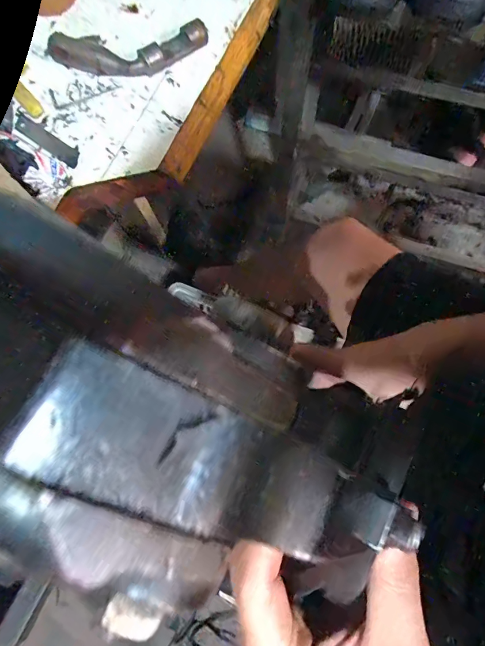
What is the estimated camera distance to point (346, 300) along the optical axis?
573 mm

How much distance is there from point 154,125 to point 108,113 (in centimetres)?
5.2

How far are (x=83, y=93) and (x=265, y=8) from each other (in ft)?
0.78

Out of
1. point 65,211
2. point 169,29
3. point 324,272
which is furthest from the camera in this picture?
point 324,272

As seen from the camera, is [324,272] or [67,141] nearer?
[67,141]

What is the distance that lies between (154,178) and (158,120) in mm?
62

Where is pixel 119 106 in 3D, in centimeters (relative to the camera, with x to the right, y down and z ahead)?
(-12.8, -22.6, 40.1)

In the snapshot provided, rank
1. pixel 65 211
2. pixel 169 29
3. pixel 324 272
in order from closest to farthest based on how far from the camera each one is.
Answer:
1. pixel 65 211
2. pixel 169 29
3. pixel 324 272

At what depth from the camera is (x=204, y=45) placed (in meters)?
0.41

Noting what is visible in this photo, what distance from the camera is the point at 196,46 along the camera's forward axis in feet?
1.34

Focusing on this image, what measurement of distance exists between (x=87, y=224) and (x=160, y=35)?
22.6 centimetres

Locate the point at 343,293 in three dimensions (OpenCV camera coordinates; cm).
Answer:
(15.0, -4.3, 57.3)

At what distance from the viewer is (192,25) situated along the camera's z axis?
1.306ft

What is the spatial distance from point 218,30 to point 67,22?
0.17 metres

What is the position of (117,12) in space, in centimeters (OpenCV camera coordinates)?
(-14.3, -35.6, 43.9)

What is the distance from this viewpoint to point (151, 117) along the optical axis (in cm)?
39.4

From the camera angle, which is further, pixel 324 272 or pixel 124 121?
pixel 324 272

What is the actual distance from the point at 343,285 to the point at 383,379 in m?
0.24

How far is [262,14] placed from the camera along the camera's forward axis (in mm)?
450

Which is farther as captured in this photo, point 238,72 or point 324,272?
point 324,272

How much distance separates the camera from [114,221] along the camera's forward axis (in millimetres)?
395

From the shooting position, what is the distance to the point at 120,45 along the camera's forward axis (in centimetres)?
41.9

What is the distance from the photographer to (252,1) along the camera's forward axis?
1.423 ft
